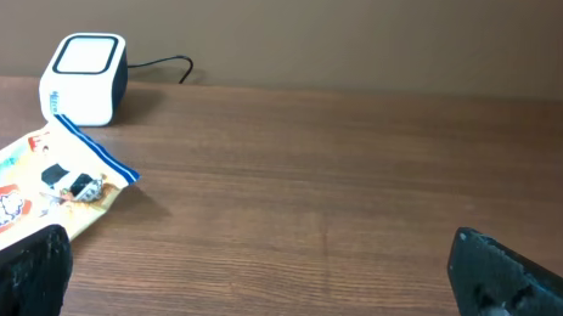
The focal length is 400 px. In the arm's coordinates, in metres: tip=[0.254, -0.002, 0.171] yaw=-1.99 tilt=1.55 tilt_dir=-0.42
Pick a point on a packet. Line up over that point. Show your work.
Packet: pixel (51, 180)
Where the gripper would land: below the picture
Offset right in the picture ~ -0.174 m
Offset up in the picture ~ 0.203 m
Picture right, in the arm's axes = (cos(yaw), sin(yaw)) = (cos(-1.99), sin(-1.99)) = (-0.407, -0.913)
Picture up, in the arm's axes = (-sin(yaw), cos(yaw)) = (0.913, -0.407)
Move = offset right * picture right + offset up * picture up = -0.174 * (-0.407, -0.913) + 0.203 * (0.913, -0.407) = (0.256, 0.076) m
New position = tip + move = (0.254, -0.002) + (0.256, 0.076) = (0.510, 0.074) m
Length of the move = sqrt(0.256**2 + 0.076**2) = 0.267 m
Already lined up (within 0.02 m)? 0.267 >= 0.02, so no
